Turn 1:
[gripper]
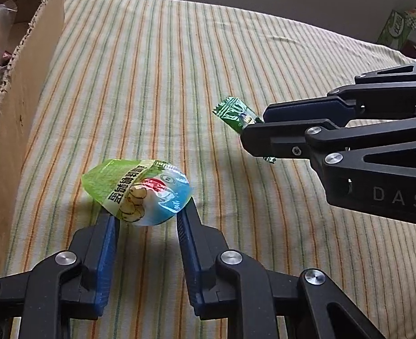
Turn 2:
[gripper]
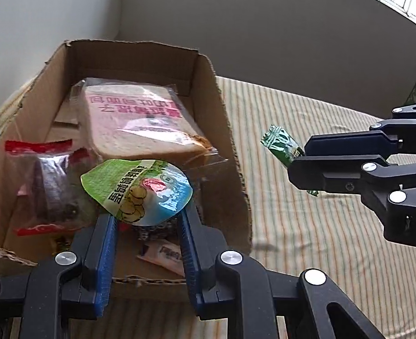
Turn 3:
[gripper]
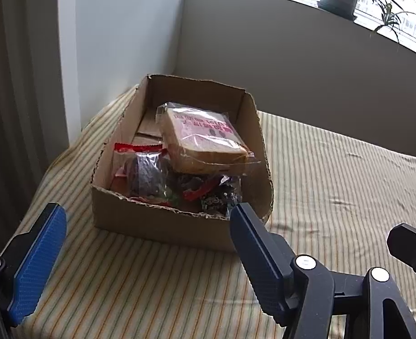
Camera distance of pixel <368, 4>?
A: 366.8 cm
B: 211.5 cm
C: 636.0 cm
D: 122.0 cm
D
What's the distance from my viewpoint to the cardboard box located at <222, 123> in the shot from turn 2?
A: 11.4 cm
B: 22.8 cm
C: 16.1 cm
B
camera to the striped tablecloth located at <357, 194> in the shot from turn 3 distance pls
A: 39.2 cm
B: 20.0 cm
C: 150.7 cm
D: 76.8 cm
A
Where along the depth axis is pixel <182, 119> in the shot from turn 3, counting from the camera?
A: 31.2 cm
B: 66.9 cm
A
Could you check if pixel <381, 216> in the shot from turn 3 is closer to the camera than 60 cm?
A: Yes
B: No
A
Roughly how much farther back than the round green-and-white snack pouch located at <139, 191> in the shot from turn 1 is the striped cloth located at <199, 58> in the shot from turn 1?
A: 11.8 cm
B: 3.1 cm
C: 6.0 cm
A
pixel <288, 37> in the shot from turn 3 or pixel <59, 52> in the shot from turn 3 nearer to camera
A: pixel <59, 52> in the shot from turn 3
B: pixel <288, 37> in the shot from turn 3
A
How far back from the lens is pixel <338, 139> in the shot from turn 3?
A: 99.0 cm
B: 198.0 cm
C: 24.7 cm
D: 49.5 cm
D
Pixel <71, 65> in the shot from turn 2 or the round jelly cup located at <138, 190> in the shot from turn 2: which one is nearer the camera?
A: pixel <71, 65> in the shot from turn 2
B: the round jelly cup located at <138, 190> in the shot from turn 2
B
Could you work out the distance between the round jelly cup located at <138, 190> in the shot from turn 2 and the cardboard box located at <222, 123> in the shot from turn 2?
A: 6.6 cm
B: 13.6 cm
B
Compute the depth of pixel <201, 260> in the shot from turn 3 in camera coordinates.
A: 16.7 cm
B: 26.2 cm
B
